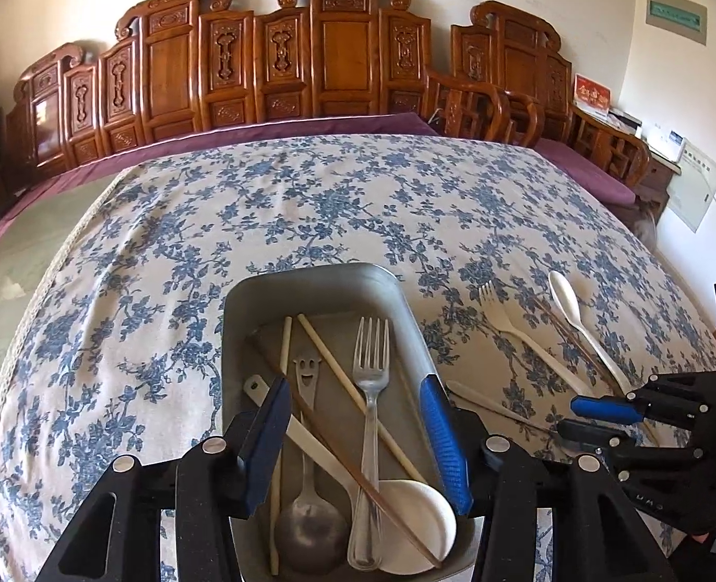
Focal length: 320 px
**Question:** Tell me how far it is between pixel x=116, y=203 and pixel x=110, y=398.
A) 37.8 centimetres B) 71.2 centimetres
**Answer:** A

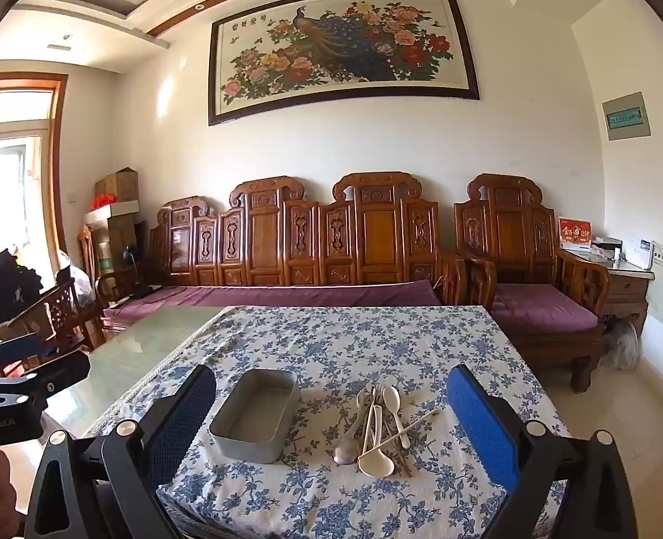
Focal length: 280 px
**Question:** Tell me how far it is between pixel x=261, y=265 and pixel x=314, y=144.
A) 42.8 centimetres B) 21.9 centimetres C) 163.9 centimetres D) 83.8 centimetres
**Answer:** D

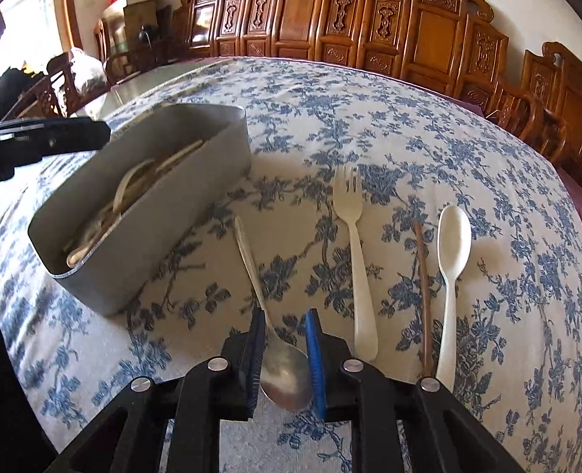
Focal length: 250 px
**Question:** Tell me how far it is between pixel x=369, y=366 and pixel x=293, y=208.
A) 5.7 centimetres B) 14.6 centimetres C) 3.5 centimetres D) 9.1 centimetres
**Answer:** B

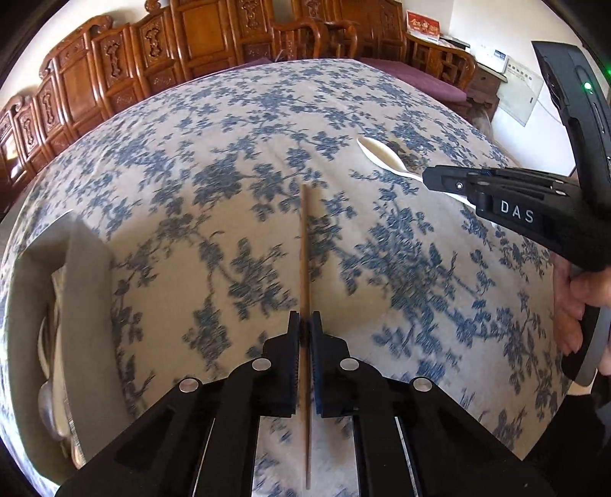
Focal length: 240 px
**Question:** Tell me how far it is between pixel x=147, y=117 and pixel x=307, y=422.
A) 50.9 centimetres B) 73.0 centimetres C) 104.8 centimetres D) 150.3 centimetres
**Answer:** A

